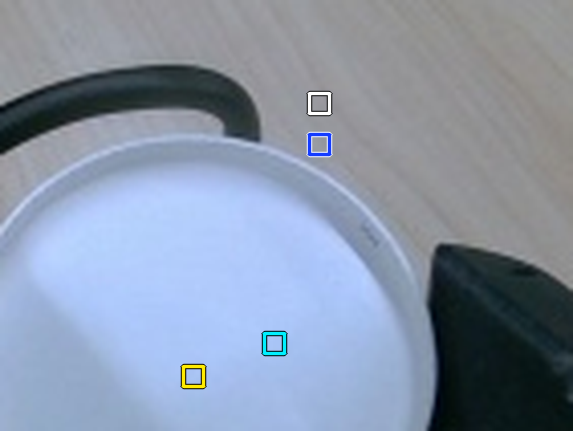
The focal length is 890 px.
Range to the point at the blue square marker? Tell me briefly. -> Close to 27.9 cm.
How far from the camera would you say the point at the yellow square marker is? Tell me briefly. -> Approximately 8.6 cm.
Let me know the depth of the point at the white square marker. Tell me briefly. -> Somewhere near 28.6 cm.
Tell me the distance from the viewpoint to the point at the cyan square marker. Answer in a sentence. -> The depth is 8.9 cm.
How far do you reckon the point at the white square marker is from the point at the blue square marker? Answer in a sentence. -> They're about 1.5 cm apart.
